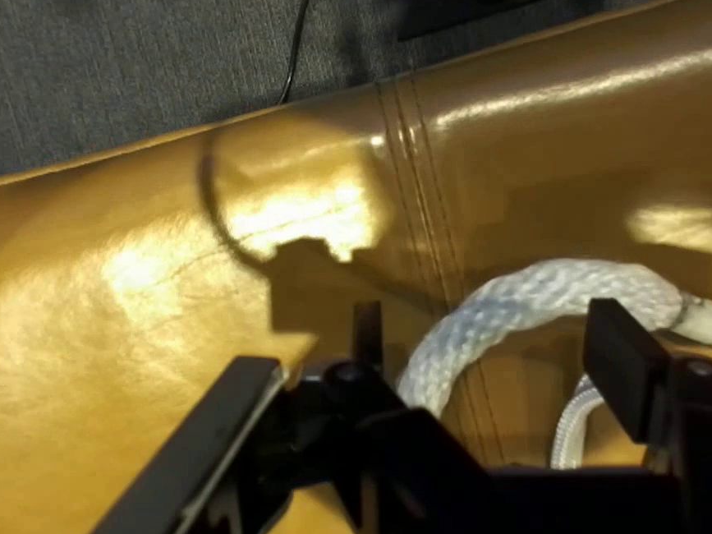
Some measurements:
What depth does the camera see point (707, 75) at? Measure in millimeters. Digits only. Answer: 172
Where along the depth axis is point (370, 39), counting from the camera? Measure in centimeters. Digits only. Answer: 87.1
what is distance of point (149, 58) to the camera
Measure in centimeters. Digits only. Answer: 92.3
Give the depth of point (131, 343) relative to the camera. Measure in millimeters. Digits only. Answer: 213
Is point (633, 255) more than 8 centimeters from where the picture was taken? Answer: Yep
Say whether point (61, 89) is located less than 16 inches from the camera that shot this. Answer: Nope
